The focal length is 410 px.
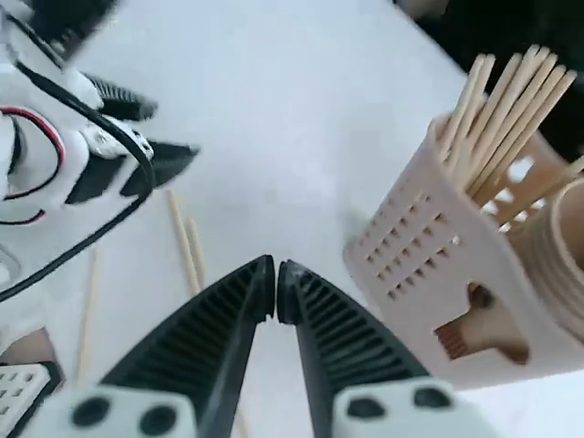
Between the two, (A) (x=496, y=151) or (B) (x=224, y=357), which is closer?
(B) (x=224, y=357)

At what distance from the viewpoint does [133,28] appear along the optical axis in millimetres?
488

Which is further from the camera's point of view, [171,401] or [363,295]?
[363,295]

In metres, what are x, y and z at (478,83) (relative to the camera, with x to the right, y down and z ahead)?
(0.106, -0.071, 0.229)

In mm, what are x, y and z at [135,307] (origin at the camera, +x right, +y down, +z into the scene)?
(-114, 71, 314)

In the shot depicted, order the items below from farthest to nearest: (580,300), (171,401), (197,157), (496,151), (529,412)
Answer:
(197,157), (529,412), (496,151), (580,300), (171,401)

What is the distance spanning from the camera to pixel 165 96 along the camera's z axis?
438mm

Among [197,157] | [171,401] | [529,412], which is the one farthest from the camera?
[197,157]

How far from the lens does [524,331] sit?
214mm

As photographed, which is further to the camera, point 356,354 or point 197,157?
point 197,157

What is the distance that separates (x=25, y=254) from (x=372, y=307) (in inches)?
10.98

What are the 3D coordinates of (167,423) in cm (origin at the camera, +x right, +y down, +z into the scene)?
(-2.1, 3.7, 7.3)

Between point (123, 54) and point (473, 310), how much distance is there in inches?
16.94

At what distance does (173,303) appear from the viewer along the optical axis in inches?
12.64

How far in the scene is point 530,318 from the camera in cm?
20.7

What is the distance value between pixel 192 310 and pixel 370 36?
56.0 centimetres

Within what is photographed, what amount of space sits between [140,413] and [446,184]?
0.200 metres

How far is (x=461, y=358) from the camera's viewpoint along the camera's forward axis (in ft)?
0.913

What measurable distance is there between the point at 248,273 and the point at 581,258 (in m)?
0.211

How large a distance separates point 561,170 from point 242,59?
1.190 feet

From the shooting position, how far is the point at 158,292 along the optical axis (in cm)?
32.3

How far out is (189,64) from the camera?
473mm

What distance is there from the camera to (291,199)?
0.396 metres
